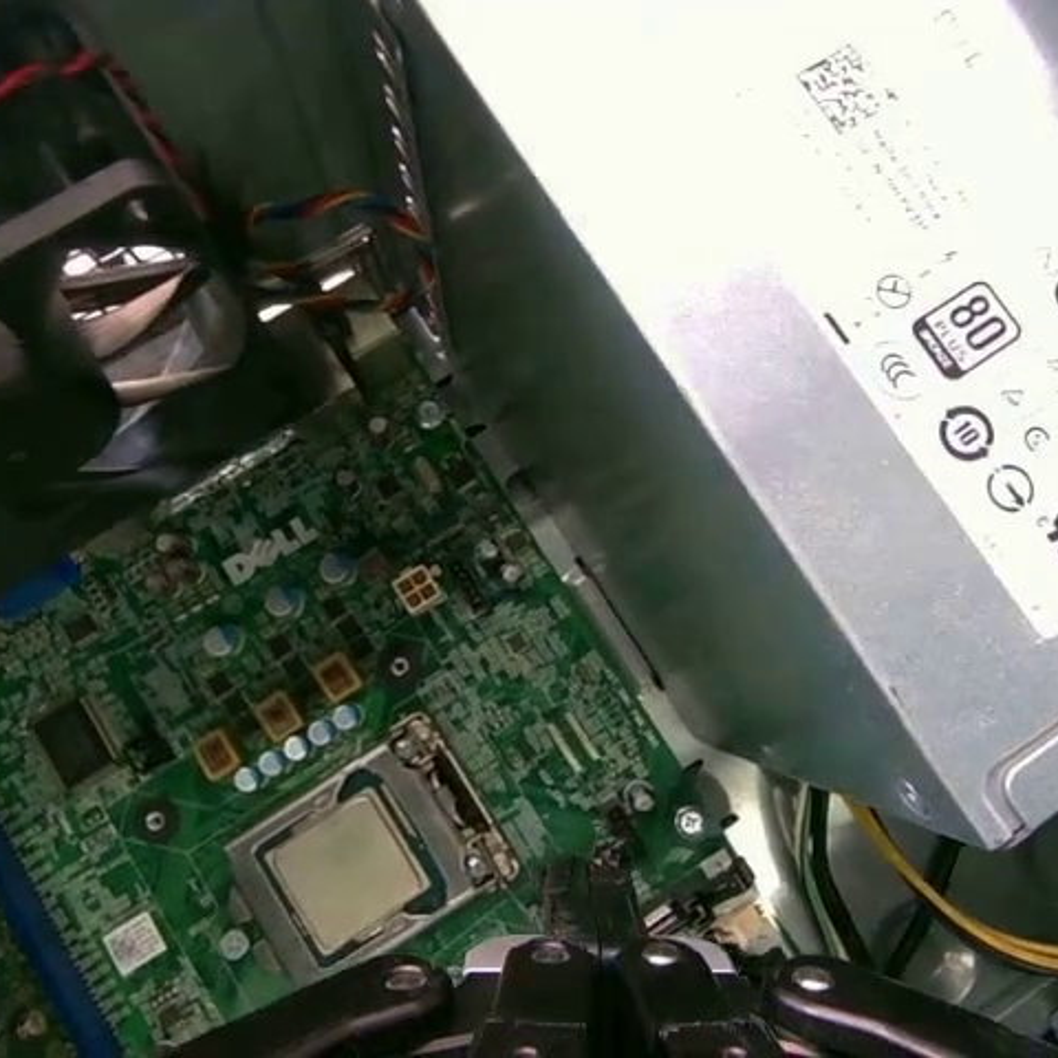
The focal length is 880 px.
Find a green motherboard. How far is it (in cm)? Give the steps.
Location: (311, 710)
Opposite edges: (45, 907), (579, 606)
Size in pixels = sqrt((579 - 45)**2 + (907 - 606)**2) = 613 px
Real size ~ 16.0 cm
Distance from the camera = focal length * real size / size in pixels = 880 * 16.0 / 613 = 23.0 cm
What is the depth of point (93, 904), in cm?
22.5
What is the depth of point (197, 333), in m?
0.178
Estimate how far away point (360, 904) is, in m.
0.223
